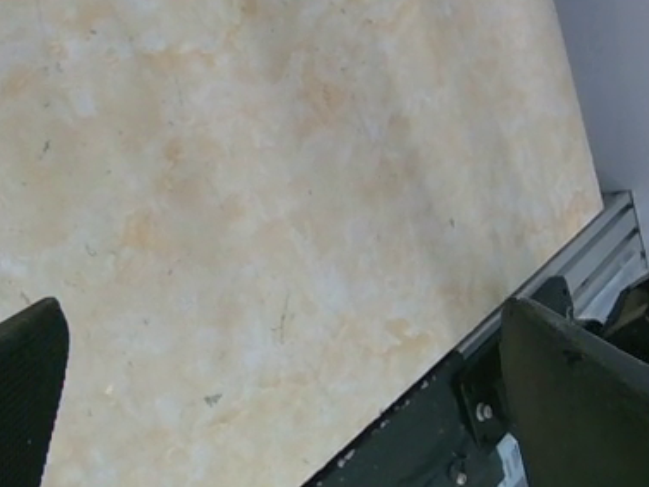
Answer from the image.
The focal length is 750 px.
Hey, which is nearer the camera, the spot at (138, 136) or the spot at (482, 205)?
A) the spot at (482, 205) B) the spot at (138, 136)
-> B)
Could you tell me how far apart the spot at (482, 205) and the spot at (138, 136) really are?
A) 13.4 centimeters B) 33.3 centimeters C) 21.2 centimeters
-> B)
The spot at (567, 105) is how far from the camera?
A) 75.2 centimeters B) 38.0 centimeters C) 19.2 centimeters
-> A)
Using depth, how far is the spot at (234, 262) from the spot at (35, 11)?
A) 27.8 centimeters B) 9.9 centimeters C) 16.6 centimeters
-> C)
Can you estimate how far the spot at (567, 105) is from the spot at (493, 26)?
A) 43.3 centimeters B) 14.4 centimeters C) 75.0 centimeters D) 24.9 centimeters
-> B)
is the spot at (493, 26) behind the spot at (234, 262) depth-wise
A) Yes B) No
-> A)
